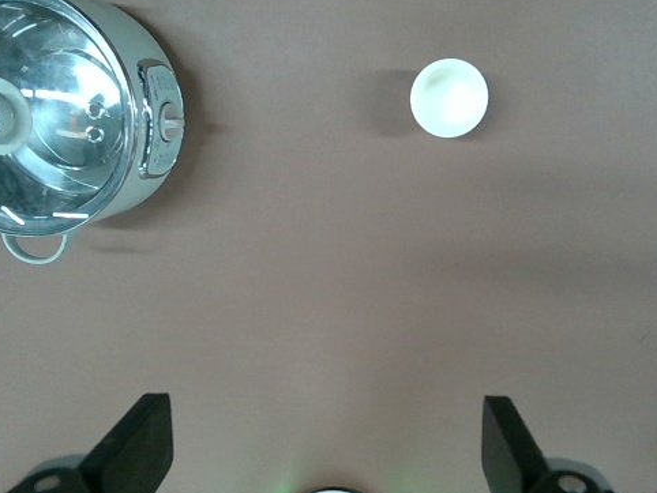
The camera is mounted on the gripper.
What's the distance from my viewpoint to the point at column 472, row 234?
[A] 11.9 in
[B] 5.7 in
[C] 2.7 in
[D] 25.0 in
D
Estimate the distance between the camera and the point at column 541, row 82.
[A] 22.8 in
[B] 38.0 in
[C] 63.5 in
A
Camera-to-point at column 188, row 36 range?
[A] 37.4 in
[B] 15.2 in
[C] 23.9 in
C
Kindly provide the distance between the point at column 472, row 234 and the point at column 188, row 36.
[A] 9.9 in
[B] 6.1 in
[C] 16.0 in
C
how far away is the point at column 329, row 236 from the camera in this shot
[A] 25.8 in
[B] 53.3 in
A
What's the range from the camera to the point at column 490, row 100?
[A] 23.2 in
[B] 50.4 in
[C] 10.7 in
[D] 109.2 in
A
